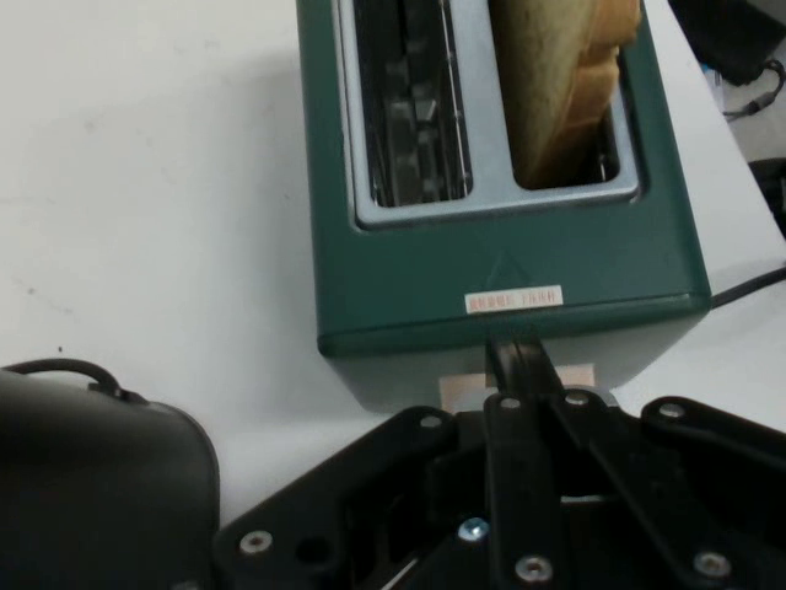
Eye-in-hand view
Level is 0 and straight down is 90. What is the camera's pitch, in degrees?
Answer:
around 72°
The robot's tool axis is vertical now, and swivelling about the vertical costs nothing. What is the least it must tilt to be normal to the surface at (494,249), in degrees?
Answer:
around 1°
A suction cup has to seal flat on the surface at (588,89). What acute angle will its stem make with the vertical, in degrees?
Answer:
around 75°
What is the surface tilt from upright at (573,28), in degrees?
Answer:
around 9°
